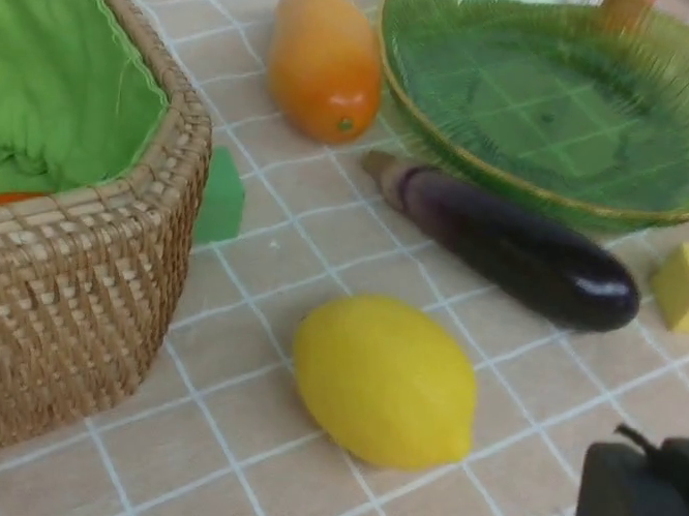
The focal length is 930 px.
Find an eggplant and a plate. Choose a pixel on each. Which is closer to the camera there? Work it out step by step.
Eggplant: at (513, 242), depth ≈ 46.5 cm
Plate: at (575, 88), depth ≈ 65.4 cm
Comparison: 46.5 < 65.4
Closer to the camera: eggplant
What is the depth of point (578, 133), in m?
0.625
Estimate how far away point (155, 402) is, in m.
0.426
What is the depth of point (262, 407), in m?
0.436
